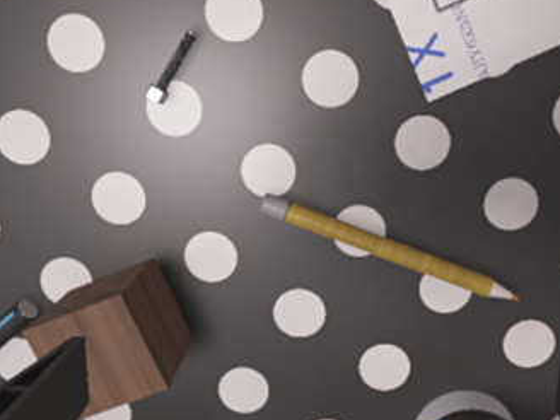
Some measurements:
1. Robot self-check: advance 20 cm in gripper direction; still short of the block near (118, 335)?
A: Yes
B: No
B
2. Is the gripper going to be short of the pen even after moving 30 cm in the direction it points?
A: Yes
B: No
B
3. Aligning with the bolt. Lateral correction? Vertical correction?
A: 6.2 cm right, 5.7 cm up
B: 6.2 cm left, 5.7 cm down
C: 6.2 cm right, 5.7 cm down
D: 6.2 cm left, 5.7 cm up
D
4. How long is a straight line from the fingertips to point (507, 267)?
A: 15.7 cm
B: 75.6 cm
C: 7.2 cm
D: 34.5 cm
A
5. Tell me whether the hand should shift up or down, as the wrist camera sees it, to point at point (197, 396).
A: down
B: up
A
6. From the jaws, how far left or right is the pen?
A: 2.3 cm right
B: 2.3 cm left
A
